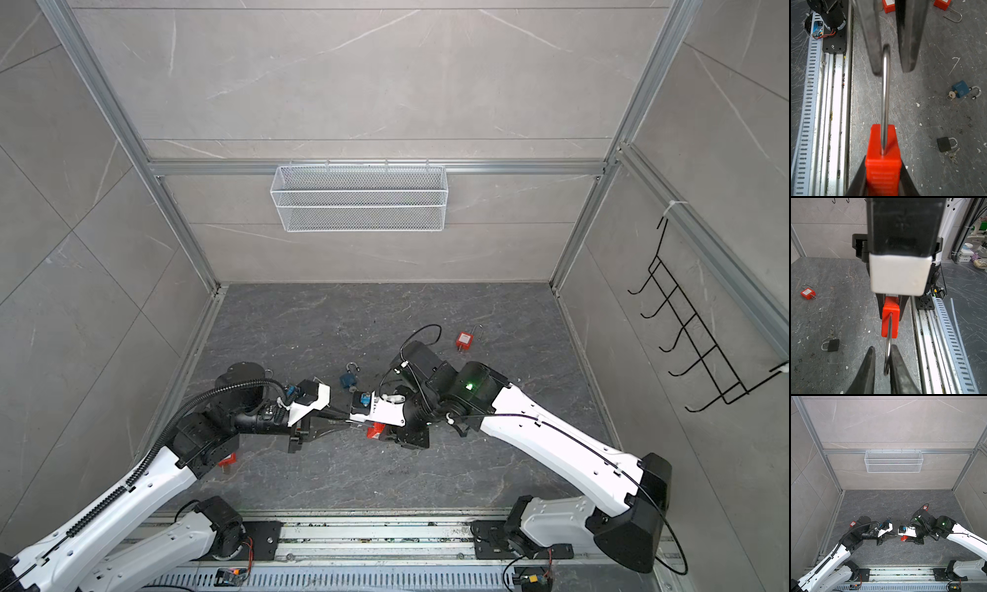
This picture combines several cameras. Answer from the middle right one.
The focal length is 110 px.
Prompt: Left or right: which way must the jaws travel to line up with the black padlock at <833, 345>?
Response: Left.

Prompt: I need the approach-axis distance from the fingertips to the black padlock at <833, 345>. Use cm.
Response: ~17.2 cm.

